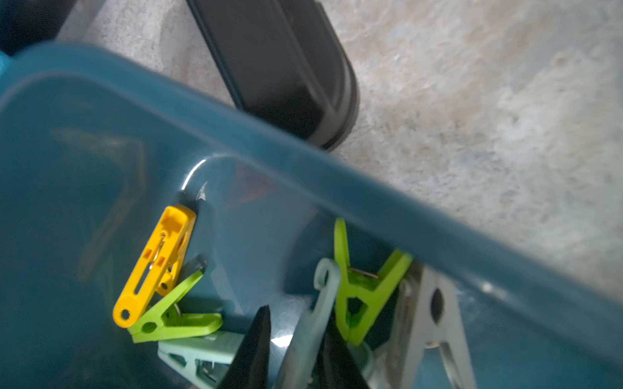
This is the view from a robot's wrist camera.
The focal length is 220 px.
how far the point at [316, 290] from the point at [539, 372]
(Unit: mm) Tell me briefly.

Estimated: 83 mm.

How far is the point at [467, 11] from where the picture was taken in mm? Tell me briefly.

79 mm, roughly.

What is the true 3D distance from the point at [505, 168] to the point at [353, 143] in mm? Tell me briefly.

53 mm or so.

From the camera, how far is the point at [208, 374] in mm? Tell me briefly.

Approximately 112 mm.

